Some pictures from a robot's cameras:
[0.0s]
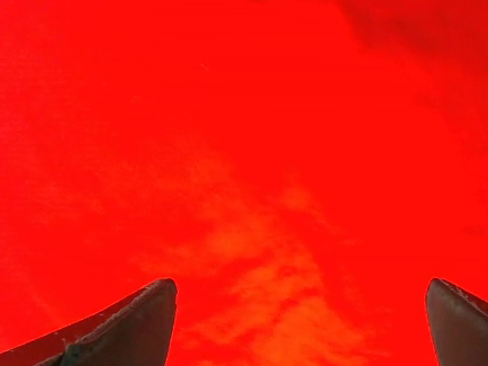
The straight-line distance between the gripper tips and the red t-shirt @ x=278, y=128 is 5.4 in.
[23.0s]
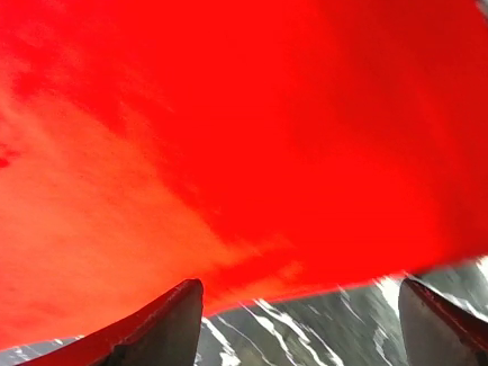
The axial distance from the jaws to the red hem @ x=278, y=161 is 1.0 in.
